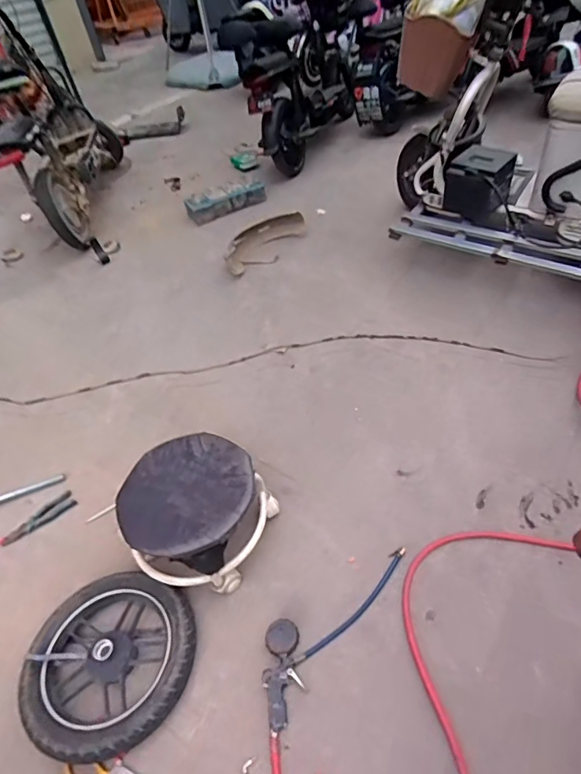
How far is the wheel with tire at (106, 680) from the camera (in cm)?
98.7
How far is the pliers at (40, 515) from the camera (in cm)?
125.4
